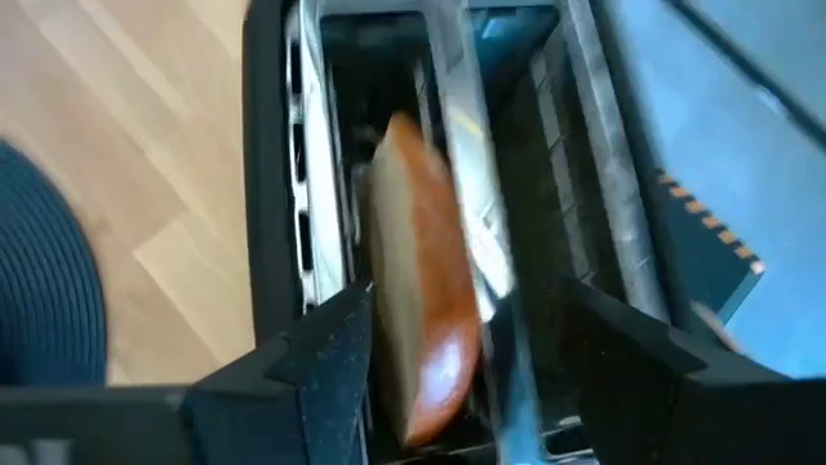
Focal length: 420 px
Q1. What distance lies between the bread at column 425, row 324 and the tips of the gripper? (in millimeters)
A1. About 11 millimeters straight-line.

